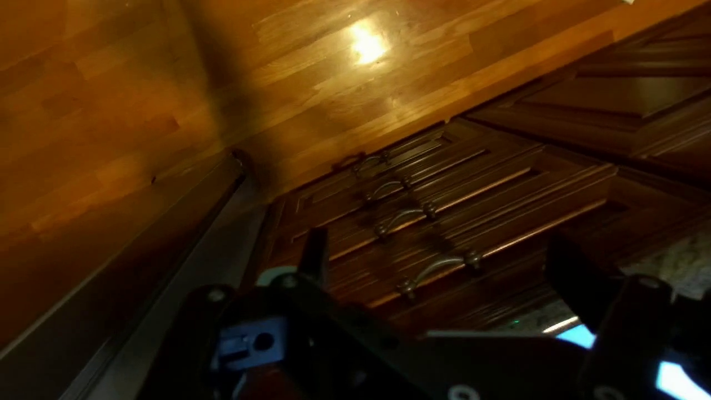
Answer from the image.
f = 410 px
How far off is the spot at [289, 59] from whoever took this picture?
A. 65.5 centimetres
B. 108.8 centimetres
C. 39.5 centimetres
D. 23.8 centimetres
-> B. 108.8 centimetres
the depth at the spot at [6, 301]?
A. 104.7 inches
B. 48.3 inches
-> B. 48.3 inches
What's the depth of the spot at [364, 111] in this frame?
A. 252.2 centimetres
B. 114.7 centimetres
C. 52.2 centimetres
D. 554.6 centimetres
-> B. 114.7 centimetres
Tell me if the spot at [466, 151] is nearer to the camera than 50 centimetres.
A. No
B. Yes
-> A. No
